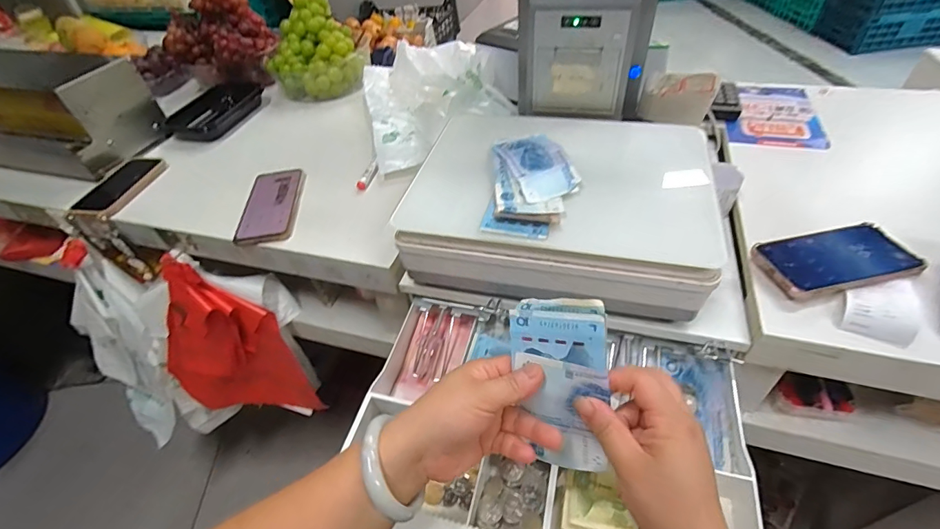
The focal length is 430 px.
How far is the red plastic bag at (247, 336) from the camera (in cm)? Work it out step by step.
Edges: (163, 256), (325, 407)
Actual span across the view ≈ 39.5 cm
Apparent span = √((325 − 163)² + (407 − 256)²) = 221 px
Distance from the camera = focal length × actual span / apparent span = 430 × 39.5 / 221 = 76.9 cm
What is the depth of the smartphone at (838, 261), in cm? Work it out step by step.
Edges: (751, 249), (927, 266)
Actual span across the view ≈ 19.5 cm
Apparent span = √((927 − 751)² + (266 − 249)²) = 177 px
Distance from the camera = focal length × actual span / apparent span = 430 × 19.5 / 177 = 47.4 cm
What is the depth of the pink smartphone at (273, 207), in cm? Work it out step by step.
Edges: (302, 170), (233, 242)
Actual span across the view ≈ 15.0 cm
Apparent span = √((302 − 233)² + (242 − 170)²) = 100 px
Distance from the camera = focal length × actual span / apparent span = 430 × 15.0 / 100 = 64.5 cm
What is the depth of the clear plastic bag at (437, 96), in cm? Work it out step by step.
Edges: (378, 173), (510, 101)
Actual span across the view ≈ 26.8 cm
Apparent span = √((510 − 378)² + (173 − 101)²) = 150 px
Distance from the camera = focal length × actual span / apparent span = 430 × 26.8 / 150 = 76.8 cm
